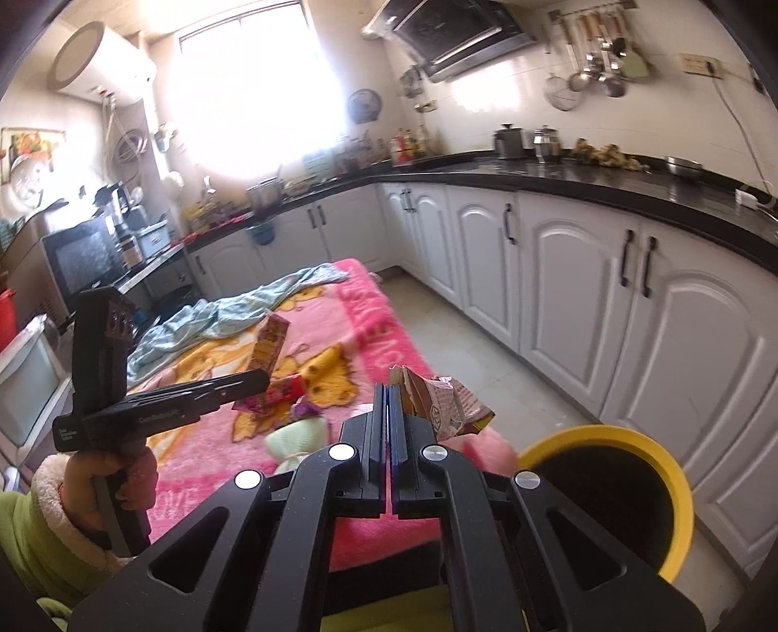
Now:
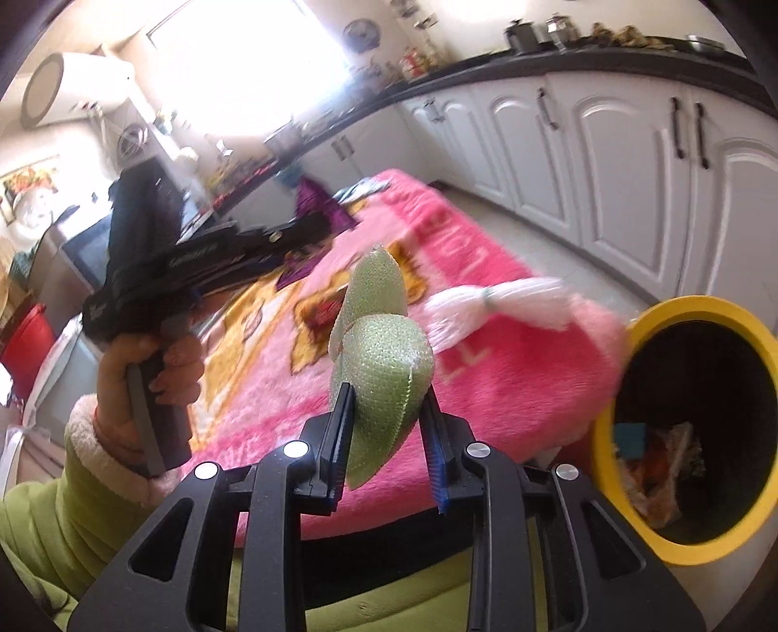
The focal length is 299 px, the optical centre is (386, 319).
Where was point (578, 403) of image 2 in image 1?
hidden
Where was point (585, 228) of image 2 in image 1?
[525, 337]
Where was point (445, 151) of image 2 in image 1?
[410, 241]
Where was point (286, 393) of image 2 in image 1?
[226, 457]
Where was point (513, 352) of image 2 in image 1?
hidden
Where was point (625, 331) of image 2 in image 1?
[517, 456]
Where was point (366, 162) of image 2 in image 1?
[334, 236]
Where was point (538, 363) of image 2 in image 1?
hidden
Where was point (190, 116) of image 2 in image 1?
[188, 140]
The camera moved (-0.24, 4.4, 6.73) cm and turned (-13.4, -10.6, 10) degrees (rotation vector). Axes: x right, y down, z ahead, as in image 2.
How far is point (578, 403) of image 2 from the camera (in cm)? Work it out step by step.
Same point in image 1: hidden, so can't triangulate
Estimated depth ≈ 18.2 cm
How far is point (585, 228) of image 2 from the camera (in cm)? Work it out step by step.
Same point in image 1: (525, 337)
Lens distortion: too large to triangulate
Estimated depth ≈ 76.7 cm
